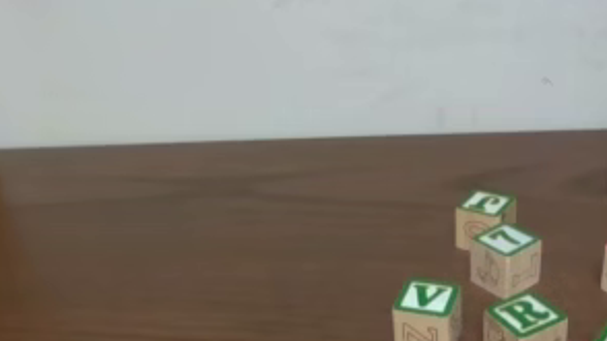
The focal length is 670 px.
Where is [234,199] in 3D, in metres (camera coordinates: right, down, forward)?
(-0.056, 0.024, 0.550)

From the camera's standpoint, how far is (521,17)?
1.847ft

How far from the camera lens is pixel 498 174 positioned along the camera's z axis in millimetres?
528

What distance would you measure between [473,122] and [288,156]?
6.67 inches

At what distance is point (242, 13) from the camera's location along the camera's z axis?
61.5 centimetres

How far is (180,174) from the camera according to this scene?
0.61m

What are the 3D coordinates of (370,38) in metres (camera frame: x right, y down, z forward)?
(0.058, -0.113, 0.599)

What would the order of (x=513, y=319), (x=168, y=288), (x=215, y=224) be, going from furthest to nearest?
(x=215, y=224), (x=168, y=288), (x=513, y=319)

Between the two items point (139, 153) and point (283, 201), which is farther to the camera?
point (139, 153)

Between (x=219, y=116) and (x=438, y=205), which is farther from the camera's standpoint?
(x=219, y=116)

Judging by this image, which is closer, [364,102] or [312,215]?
[312,215]

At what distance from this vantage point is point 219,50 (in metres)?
0.64

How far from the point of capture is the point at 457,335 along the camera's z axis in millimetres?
356

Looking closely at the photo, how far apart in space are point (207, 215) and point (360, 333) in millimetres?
198

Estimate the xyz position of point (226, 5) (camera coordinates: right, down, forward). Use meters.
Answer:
(-0.069, -0.145, 0.616)

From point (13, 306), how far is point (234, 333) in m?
0.17

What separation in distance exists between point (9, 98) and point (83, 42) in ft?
0.38

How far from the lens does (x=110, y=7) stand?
2.106ft

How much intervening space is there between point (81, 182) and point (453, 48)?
1.160 feet

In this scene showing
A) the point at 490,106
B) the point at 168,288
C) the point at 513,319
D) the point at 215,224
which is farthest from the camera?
the point at 490,106

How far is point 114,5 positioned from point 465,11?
1.040ft

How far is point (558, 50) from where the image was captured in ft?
1.86

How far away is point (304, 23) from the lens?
607 mm
